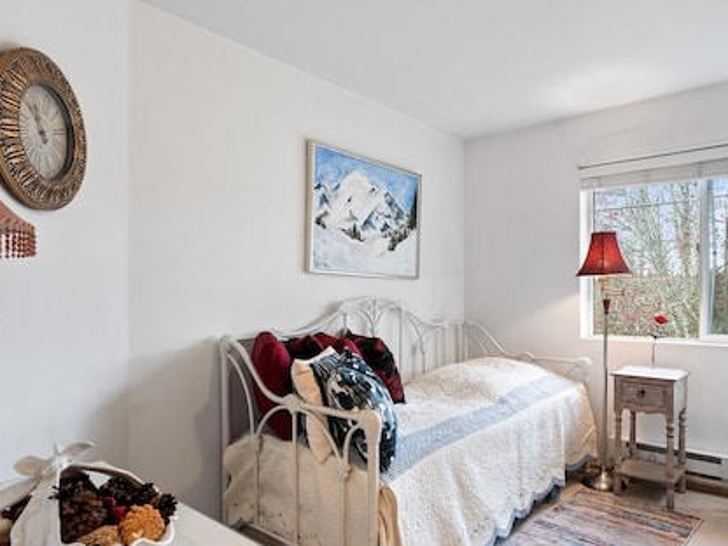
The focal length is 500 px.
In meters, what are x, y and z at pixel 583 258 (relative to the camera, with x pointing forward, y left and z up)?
(3.35, -1.55, 0.10)

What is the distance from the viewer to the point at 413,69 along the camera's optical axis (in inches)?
112

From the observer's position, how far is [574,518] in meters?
2.46

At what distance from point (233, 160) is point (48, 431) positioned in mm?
1407

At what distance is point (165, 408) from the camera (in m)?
2.31

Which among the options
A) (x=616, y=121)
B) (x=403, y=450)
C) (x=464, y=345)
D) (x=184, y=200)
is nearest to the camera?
(x=403, y=450)

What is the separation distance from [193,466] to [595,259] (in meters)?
2.44

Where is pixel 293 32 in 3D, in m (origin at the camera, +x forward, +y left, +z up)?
(2.54, 0.31, 1.13)

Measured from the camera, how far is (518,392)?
275 cm

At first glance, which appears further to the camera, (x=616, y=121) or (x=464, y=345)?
(x=464, y=345)

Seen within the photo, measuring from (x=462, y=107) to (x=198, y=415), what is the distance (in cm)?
246

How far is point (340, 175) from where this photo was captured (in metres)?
3.08

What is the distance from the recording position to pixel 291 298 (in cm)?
284

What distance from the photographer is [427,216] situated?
12.2 ft

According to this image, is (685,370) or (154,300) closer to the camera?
(154,300)

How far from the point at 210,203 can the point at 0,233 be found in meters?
1.18

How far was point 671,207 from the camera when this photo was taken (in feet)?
10.0

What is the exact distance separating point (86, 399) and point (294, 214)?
135 cm

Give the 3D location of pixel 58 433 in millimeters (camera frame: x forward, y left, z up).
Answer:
(1864, 1030, -558)

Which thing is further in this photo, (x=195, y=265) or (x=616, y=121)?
(x=616, y=121)

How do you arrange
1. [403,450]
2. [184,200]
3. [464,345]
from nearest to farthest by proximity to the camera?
[403,450], [184,200], [464,345]

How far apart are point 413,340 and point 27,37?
2.54 metres

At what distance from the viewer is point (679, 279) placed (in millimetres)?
2988
